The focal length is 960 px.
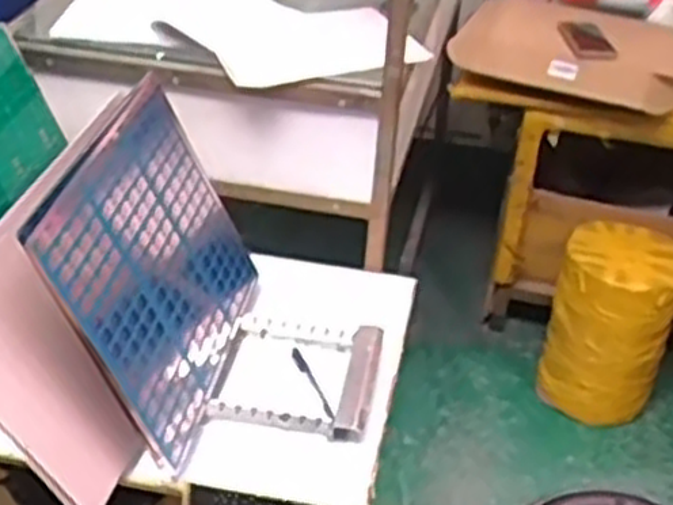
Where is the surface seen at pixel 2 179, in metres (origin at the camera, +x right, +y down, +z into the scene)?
(-0.423, -0.092, 1.214)

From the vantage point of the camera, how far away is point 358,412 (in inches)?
45.20

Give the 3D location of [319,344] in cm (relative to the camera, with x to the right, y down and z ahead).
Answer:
(-2.2, 12.0, 125.3)

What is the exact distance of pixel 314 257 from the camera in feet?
4.664

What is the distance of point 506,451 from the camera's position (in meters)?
1.782

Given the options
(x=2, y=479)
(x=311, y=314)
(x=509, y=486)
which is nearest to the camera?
(x=2, y=479)

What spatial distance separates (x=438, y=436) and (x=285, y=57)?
0.856 m

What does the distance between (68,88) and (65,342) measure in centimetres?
44.0

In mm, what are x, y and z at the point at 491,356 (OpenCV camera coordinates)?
(316, 211, 1948)

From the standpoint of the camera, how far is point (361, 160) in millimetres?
1318

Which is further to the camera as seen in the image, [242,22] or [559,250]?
[559,250]

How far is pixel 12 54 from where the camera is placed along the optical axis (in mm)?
1278

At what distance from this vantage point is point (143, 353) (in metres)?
1.046

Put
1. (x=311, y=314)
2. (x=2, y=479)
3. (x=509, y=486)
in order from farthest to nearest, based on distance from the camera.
(x=509, y=486) > (x=311, y=314) > (x=2, y=479)

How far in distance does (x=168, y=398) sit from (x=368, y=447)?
0.784 ft

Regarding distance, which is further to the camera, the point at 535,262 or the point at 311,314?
the point at 535,262

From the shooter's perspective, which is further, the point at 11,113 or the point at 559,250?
the point at 559,250

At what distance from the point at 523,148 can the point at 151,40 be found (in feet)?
2.737

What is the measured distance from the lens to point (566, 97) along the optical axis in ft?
5.656

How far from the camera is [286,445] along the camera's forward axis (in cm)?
110.8

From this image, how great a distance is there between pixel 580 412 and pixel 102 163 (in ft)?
3.818

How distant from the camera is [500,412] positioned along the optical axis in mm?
1847

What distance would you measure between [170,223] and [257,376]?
0.718 feet
